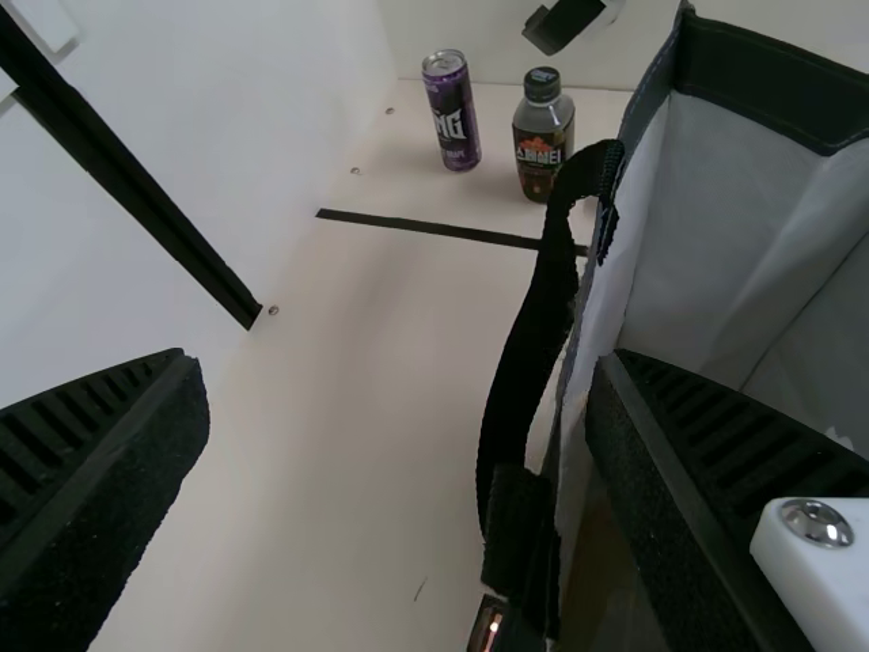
I'm curious how wide the can at (444, 68) is. [mm] Roughly is fine. Return JSON. Answer: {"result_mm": 52}
How wide is the bottle at (545, 114), for grasping purposes? [mm] Roughly is fine. Return JSON. Answer: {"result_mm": 66}
Give me a length estimate for the bottle at (545, 114). [mm] Roughly is fine. Return JSON. Answer: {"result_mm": 161}
In this picture, how far from the camera is the can at (444, 68)? [mm] Roughly is fine. Return JSON. Answer: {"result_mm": 632}
Guess the length of the can at (444, 68). [mm] Roughly is fine. Return JSON. Answer: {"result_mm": 157}
